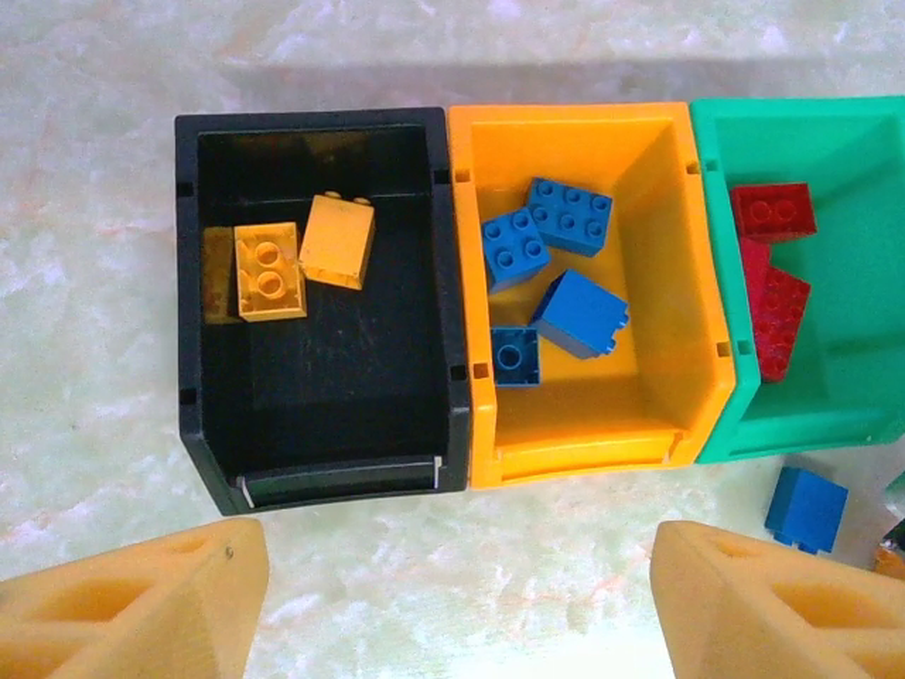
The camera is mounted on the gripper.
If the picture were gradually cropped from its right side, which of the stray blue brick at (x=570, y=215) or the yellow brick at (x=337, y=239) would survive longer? the yellow brick
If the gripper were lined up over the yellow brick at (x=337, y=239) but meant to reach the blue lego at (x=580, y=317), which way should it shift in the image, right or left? right
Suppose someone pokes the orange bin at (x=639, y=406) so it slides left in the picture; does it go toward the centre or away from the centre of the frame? toward the centre
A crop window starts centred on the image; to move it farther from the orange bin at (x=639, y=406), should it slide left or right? left
